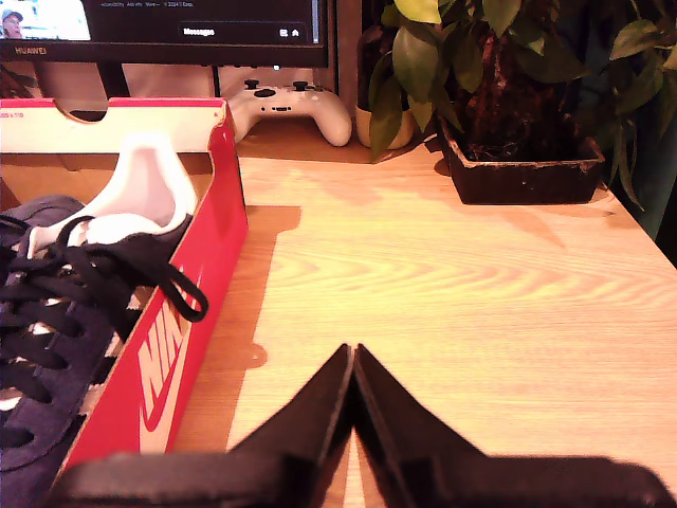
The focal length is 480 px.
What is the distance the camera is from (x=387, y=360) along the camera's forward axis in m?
0.292

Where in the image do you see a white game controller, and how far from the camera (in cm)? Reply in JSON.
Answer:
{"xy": [287, 106], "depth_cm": 55.3}

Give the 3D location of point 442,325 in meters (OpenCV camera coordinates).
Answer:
(0.064, 0.047, 0.316)

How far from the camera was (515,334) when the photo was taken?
307 millimetres

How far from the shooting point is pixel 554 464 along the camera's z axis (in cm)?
5.6

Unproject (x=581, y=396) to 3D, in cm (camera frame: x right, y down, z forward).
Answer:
(13.2, 7.9, 26.9)

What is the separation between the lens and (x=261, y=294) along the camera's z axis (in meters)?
0.344

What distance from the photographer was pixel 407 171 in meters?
0.497

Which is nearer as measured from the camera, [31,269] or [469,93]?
[31,269]

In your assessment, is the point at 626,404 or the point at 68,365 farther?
the point at 626,404

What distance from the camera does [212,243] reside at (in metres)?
0.300

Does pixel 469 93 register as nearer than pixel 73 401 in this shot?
No

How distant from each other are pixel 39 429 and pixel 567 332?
28.8 cm

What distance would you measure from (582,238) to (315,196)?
23.4 cm

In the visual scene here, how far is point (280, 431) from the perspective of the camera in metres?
0.085

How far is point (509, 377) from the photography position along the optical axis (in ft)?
0.921

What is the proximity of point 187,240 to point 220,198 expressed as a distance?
0.067 m

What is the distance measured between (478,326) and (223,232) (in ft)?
0.594
